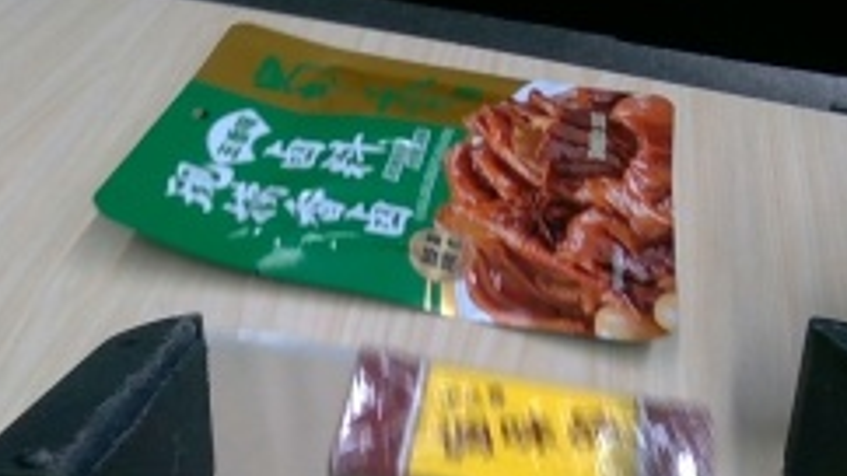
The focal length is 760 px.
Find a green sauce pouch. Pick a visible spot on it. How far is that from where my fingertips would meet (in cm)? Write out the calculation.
Where the fingertips would meet: pixel (498, 362), depth ~ 11.4 cm
Green sauce pouch: pixel (453, 194), depth ~ 32.2 cm
Ahead = object depth - fingertip depth = 32.2 - 11.4 = 20.8 cm
Right of the fingertips ~ -0.2 cm
Down from the fingertips ~ -5.7 cm
Distance = sqrt(ahead**2 + right**2 + down**2) = sqrt(20.8**2 + (-0.2)**2 + (-5.7)**2) = 21.6 cm
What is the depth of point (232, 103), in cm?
35.3
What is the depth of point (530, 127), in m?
0.354
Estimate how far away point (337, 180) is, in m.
0.324
